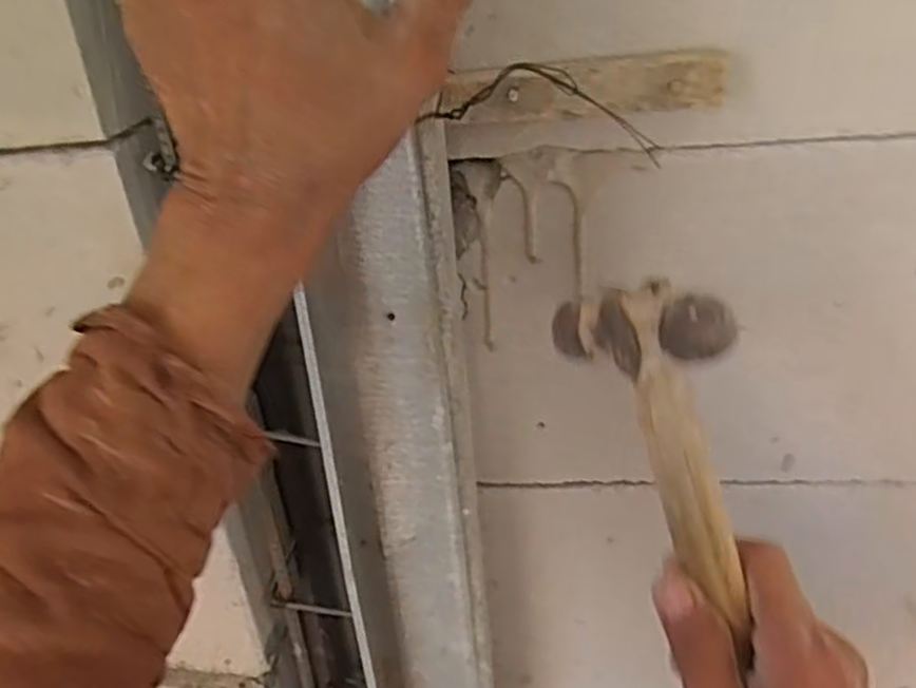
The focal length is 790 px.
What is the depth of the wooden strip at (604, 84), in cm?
35.5
